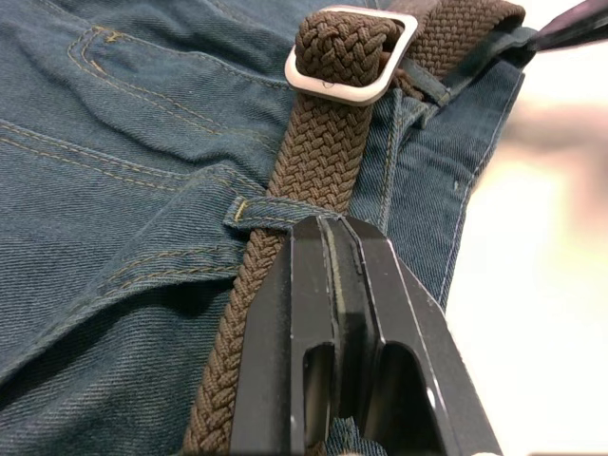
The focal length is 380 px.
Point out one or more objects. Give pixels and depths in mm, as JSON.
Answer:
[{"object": "braided belt", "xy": [318, 161], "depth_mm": 109}, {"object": "buckle", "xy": [347, 57], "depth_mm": 102}]

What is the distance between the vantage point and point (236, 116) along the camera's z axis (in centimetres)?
13.5

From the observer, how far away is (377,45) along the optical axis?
101mm

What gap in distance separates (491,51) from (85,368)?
0.18m

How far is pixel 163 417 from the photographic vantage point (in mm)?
79

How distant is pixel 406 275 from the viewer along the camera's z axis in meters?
0.07

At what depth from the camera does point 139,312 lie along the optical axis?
8.5 centimetres

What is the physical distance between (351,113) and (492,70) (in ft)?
0.30

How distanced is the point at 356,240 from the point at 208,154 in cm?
7.0

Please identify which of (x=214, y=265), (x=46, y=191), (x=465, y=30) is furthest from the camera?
(x=465, y=30)

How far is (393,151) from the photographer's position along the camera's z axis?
0.397 ft

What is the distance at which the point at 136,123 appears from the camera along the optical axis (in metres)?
0.13

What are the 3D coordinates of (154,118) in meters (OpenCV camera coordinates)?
(-0.052, -0.037, 0.131)

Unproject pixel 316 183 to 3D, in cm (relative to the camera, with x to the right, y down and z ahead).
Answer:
(0.4, -1.2, 10.7)

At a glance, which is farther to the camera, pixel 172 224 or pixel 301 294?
pixel 172 224

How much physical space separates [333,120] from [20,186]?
0.10 m

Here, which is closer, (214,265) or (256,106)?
(214,265)

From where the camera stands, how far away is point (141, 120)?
0.13 metres
